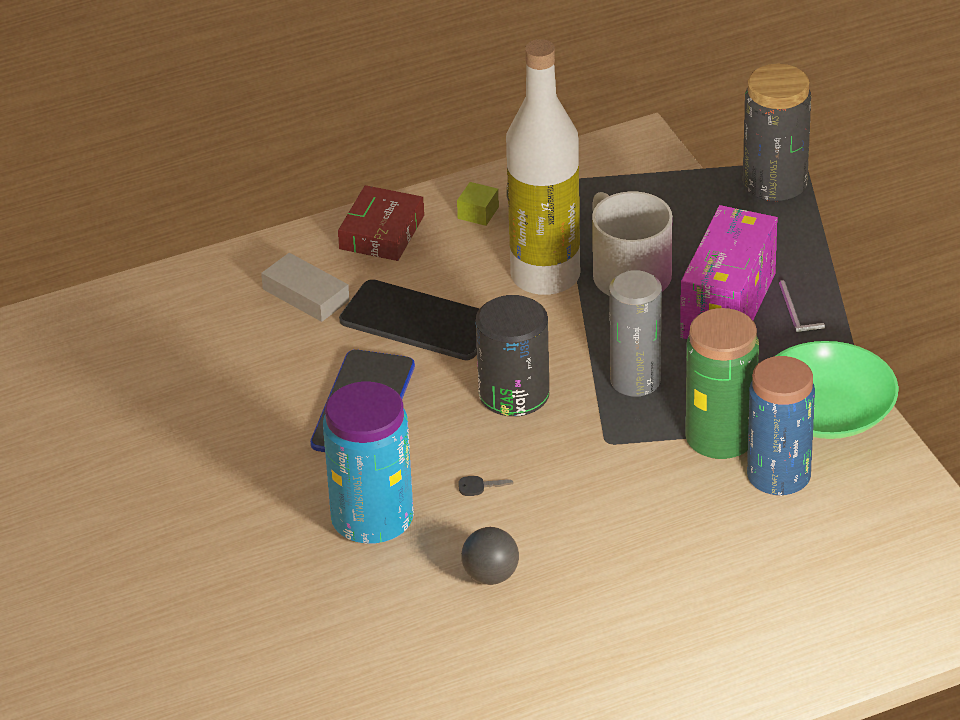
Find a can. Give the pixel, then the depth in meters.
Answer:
(513,355), 3.365 meters

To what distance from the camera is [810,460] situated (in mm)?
3313

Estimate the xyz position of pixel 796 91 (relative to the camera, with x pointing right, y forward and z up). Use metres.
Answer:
(0.344, 3.589, 0.292)

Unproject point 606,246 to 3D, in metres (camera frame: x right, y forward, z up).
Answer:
(0.135, 3.522, 0.121)

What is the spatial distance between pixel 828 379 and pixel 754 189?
12.39 inches

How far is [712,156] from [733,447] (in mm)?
1693

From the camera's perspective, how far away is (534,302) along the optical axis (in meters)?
3.39

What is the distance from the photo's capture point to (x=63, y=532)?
10.889 feet

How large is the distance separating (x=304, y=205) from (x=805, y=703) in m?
1.99

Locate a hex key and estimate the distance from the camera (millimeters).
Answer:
(794, 313), 3524 millimeters

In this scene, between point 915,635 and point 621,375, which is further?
point 621,375

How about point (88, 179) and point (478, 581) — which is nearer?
point (478, 581)

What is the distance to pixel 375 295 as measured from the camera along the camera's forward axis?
356.6 centimetres

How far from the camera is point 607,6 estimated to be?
17.367 feet

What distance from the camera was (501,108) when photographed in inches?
200.81

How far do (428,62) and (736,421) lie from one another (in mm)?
1971

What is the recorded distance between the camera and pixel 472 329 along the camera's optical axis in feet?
11.55

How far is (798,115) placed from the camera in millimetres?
3598

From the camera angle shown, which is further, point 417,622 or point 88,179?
point 88,179
